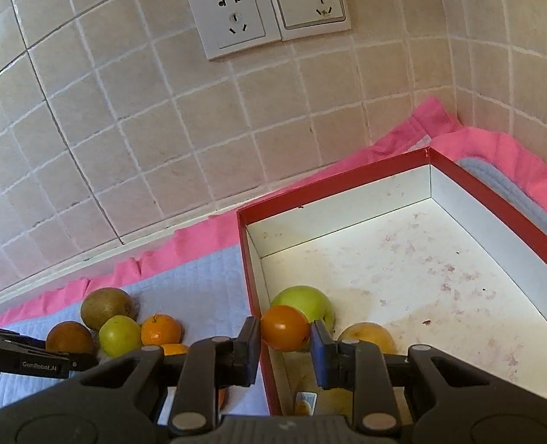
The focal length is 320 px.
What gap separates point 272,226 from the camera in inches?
13.39

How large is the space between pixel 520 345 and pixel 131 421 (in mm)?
258

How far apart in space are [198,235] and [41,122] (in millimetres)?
267

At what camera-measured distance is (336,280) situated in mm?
299

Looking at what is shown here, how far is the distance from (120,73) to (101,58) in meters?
0.03

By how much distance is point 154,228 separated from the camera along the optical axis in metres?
0.44

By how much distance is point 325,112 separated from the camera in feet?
1.29

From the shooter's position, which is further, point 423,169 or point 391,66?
point 391,66

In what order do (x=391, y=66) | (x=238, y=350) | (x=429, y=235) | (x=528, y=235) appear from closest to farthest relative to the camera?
(x=238, y=350), (x=528, y=235), (x=429, y=235), (x=391, y=66)

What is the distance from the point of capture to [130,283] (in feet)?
1.26

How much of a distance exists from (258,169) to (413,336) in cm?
28.1

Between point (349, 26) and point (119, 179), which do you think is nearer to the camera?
point (349, 26)

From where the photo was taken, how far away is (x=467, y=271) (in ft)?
0.84

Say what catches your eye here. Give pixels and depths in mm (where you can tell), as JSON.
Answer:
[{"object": "labelled fruit", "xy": [305, 401], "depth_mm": 164}, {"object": "green apple", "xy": [305, 302]}, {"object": "red box", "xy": [546, 240], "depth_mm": 177}, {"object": "small tangerine", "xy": [284, 327], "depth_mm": 135}, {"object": "yellow-orange fruit", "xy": [367, 337]}]

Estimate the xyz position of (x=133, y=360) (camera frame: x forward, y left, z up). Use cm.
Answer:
(7.9, 3.9, -3.8)

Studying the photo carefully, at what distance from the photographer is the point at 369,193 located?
34.0 cm

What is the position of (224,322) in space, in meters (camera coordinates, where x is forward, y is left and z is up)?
(0.297, 0.047, -0.095)

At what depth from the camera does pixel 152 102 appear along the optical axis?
35.2cm
